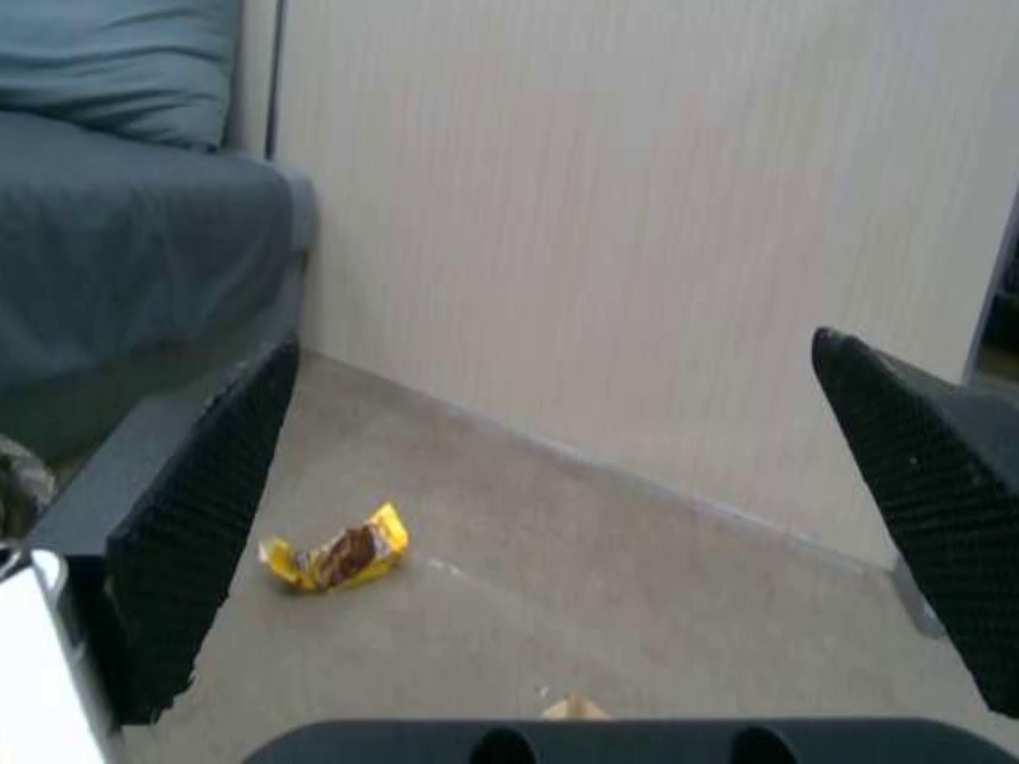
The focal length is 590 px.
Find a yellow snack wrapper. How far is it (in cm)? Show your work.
Pixel: (362, 555)
Opposite edges: (275, 573), (406, 534)
Apparent size = sqrt((406 - 275)**2 + (573 - 534)**2) = 137 px
Physical size ~ 16.8 cm
Distance = focal length * physical size / apparent size = 590 * 16.8 / 137 = 72.4 cm
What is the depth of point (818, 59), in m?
0.92
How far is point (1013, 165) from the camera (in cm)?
86.9
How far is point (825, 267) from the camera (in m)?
0.98
